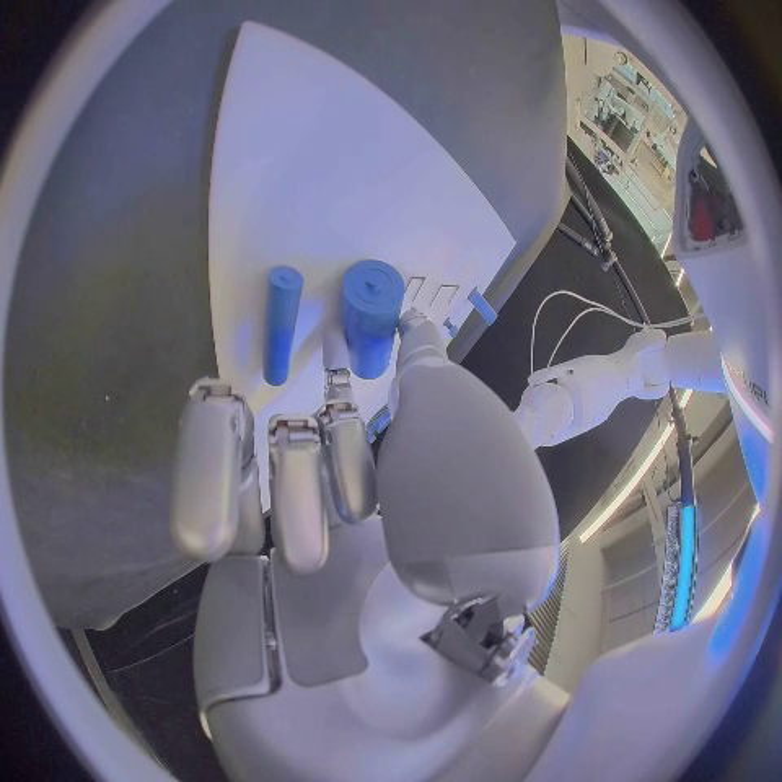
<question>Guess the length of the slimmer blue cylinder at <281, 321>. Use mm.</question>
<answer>about 49 mm</answer>
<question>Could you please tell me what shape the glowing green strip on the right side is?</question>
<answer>It's long and narrow, but blue, not green.</answer>
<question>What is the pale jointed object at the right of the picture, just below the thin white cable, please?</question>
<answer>Part of a white robot arm</answer>
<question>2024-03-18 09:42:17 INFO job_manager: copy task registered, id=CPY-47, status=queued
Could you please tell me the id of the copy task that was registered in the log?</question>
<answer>The registered copy task has the id CPY-47.</answer>
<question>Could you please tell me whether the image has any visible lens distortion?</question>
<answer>Yes, the image has strong fisheye distortion, with a curved rim and dark corners around the view.</answer>
